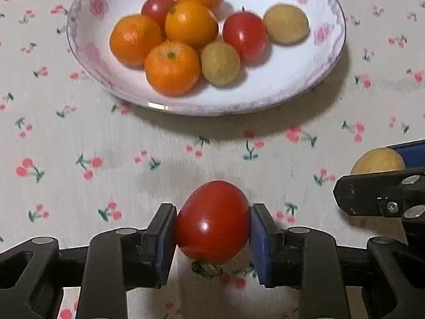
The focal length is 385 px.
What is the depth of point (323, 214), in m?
0.197
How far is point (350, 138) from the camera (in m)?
0.226
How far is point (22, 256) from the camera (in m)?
0.086
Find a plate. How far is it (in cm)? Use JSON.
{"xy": [284, 74], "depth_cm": 24.3}
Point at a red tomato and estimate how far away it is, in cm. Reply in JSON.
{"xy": [213, 227], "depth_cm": 13.7}
